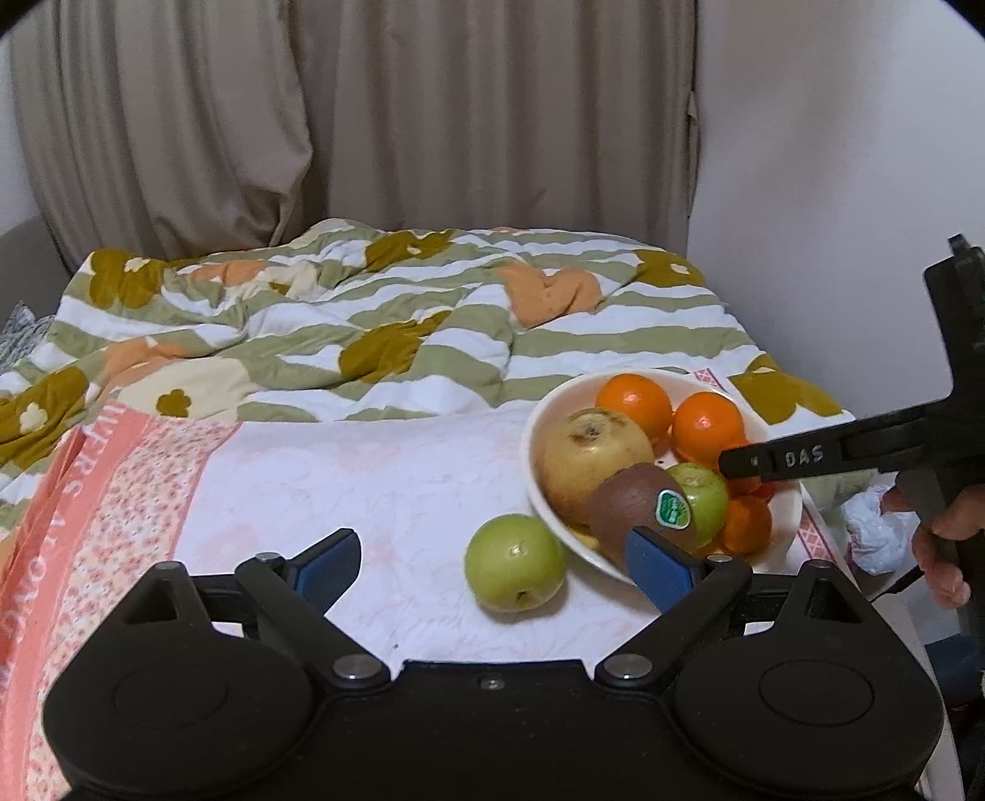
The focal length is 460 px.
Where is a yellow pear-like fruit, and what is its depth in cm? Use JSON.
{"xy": [594, 456], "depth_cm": 25.3}
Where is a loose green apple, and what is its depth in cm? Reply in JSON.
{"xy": [514, 569], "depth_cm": 22.5}
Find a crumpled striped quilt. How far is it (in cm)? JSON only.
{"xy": [382, 333], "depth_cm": 76.1}
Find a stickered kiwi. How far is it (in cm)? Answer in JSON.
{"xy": [634, 503], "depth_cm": 21.5}
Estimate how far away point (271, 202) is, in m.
1.084
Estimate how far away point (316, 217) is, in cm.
121.7
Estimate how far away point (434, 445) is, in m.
0.347
